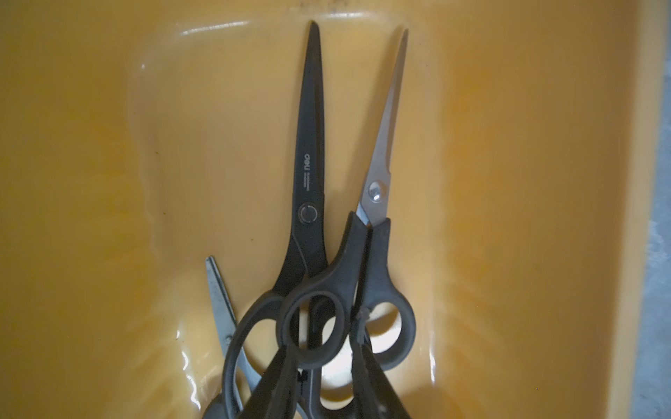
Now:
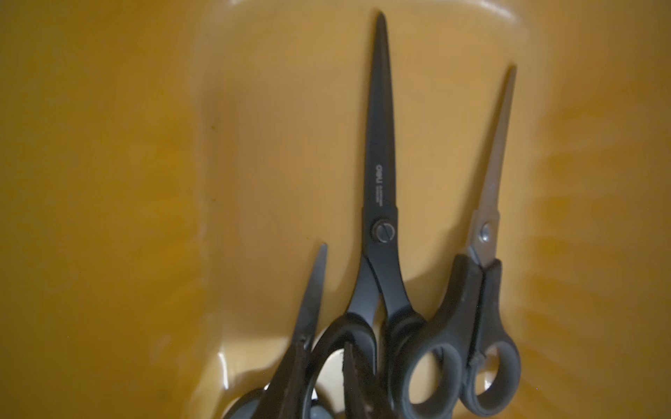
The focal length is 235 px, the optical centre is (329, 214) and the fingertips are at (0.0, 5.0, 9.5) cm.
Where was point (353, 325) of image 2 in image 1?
[276, 295]
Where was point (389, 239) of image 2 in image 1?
[312, 220]
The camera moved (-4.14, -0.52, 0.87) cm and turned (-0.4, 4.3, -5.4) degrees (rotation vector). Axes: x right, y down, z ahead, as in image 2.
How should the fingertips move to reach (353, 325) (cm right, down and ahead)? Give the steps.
Match in image 1: (276, 295)
Lens distortion: small
Without the rotation = (276, 295) rotated by (0.4, -4.3, 5.4) degrees = (250, 289)
Parallax in x = 250 - 353 = -103 px
Pixels from centre = 250 - 329 = -79 px
Depth = (focal length × move right - pixels from centre × move ahead) / parallax = (235 × (-4.14) - (-79) × 0.87) / (-103) = (-972.9 - (-68.73)) / (-103) = -904.17 / (-103) = 8.8 cm
Right of the camera ≈ 0.9 cm
Down from the camera ≈ 3.9 cm
Offset = (right, down, depth) - fingertips = (0.9, 3.9, 8.8) - (0.0, 5.0, 9.5) = (0.9, -1.1, -0.7) cm
Between the fingers? maybe
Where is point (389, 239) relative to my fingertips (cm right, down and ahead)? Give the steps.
Match in image 1: (312, 220)
Lens distortion: small
Without the rotation = (312, 220) rotated by (0.4, -4.3, 5.4) degrees = (294, 216)
Parallax in x = 294 - 389 = -95 px
Pixels from centre = 294 - 329 = -35 px
Depth = (focal length × move right - pixels from centre × move ahead) / parallax = (235 × (-4.14) - (-35) × 0.87) / (-95) = (-972.9 - (-30.45)) / (-95) = -942.45 / (-95) = 9.9 cm
Right of the camera = (x - centre x) × depth / focal length = (389 - 329) × 9.9 / 235 = 2.5 cm
Down from the camera = (y - centre y) × depth / focal length = (239 - 214) × 9.9 / 235 = 1.1 cm
Offset = (right, down, depth) - fingertips = (2.5, 1.1, 9.9) - (0.0, 5.0, 9.5) = (2.5, -3.9, 0.4) cm
Between the fingers? no
